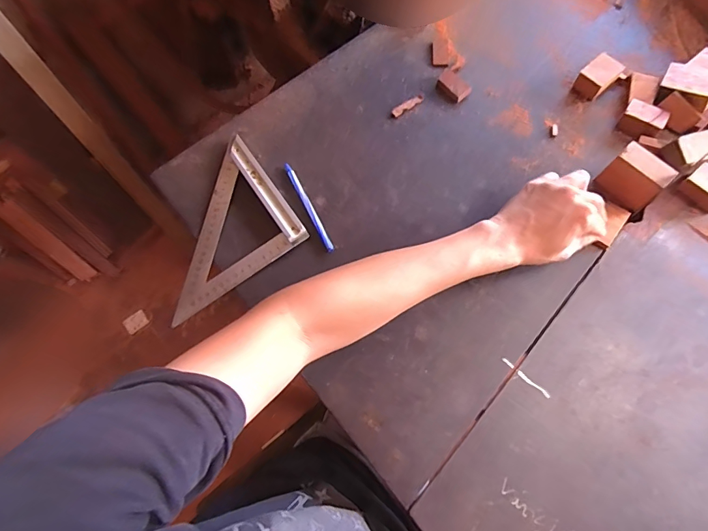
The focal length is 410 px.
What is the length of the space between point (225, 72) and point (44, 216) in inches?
27.67

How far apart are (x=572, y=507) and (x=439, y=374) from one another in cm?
17.1

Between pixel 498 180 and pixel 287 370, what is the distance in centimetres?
35.3

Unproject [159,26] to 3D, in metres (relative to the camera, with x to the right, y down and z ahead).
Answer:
(-0.523, -0.642, 1.116)

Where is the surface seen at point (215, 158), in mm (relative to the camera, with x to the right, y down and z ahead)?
(-185, -143, 554)

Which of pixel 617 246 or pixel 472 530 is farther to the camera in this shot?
pixel 617 246

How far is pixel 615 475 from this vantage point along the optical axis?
0.404 meters

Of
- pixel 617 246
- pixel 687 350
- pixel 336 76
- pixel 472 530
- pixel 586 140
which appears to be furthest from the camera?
pixel 336 76

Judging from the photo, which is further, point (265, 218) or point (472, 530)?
point (265, 218)

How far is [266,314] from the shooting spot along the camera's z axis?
0.337 metres

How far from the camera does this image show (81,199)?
1229 millimetres

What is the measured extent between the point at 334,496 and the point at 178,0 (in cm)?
122.2

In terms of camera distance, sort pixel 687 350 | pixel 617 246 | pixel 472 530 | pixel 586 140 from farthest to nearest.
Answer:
pixel 586 140 → pixel 617 246 → pixel 687 350 → pixel 472 530

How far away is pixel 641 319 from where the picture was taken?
456 millimetres

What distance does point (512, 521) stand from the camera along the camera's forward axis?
39.5 centimetres

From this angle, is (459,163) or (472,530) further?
(459,163)

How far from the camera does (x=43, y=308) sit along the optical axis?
1.338 metres

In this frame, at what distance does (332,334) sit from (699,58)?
1.997 ft

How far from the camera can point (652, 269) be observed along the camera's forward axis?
0.476 meters

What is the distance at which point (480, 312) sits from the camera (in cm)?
46.7

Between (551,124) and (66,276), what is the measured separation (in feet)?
4.847

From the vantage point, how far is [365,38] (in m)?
0.633

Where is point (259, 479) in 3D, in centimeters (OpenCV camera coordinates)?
(-11.7, 26.3, 51.1)
